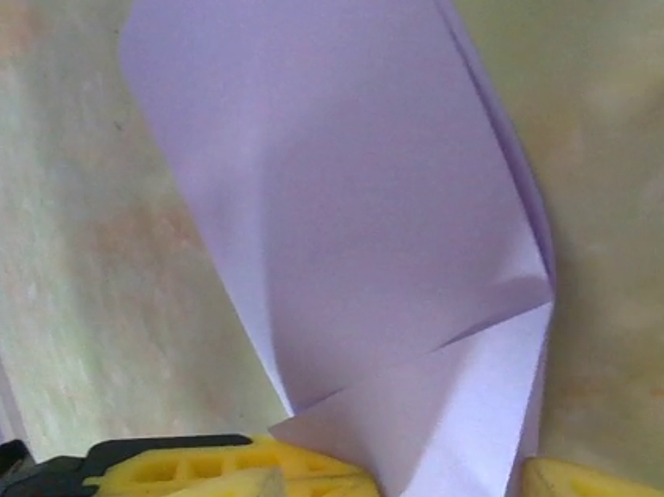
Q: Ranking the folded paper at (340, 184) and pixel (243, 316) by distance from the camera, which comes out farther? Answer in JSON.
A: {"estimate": "pixel (243, 316)"}
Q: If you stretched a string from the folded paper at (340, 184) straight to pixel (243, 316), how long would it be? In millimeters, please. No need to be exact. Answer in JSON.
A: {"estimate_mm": 64}
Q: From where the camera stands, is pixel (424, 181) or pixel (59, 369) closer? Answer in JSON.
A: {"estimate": "pixel (424, 181)"}
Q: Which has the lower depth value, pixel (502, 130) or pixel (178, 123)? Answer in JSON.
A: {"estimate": "pixel (502, 130)"}
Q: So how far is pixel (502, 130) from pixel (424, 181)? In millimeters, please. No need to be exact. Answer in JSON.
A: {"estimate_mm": 19}
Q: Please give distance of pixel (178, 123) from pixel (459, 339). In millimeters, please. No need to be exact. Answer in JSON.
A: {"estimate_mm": 100}
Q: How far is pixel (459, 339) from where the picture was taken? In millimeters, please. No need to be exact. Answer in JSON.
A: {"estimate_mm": 114}
